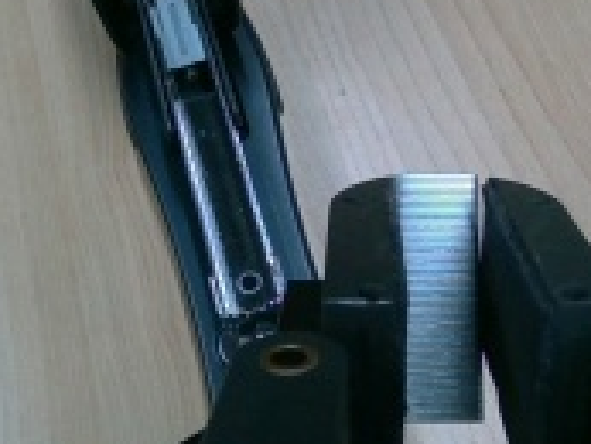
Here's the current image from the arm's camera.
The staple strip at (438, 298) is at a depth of 97 mm.
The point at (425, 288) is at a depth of 97 mm.
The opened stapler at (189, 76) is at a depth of 231 mm.
